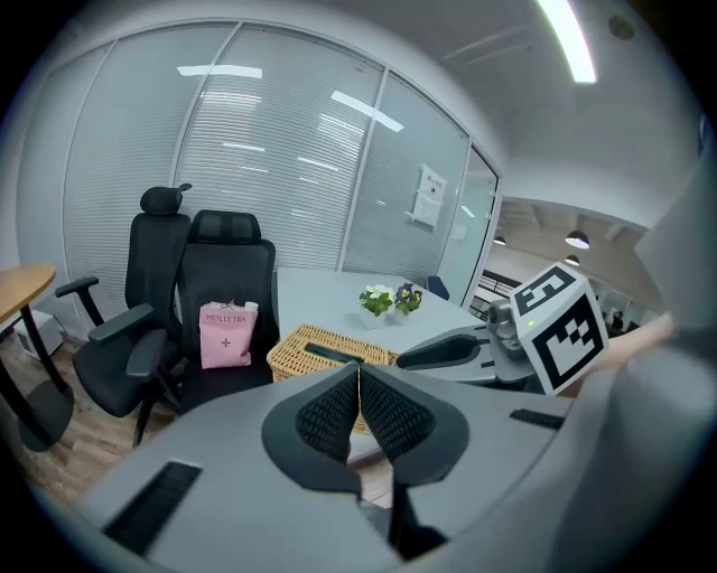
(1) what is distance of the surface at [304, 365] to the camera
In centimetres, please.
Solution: 22.6
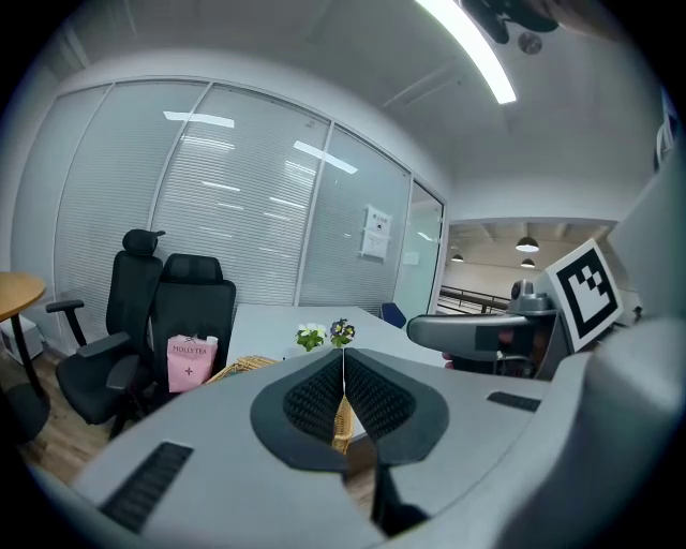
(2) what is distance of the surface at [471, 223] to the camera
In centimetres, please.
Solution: 215.2
